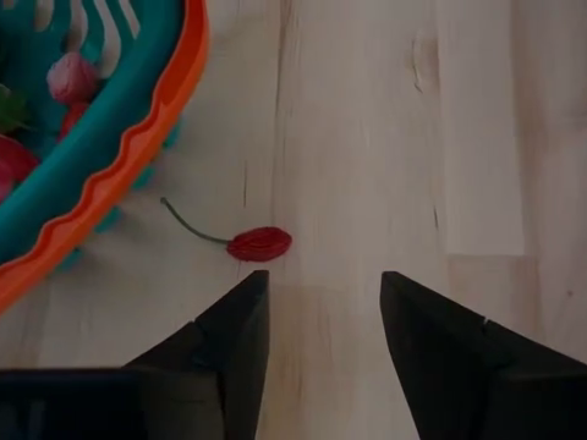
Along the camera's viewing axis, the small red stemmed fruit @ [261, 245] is 0.20 metres out.
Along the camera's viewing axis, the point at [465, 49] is 0.23 metres out.
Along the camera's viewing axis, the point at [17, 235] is 0.12 metres out.
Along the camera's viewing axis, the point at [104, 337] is 0.19 metres out.
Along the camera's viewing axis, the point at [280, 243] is 0.20 metres out.
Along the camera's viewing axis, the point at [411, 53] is 0.23 metres out.
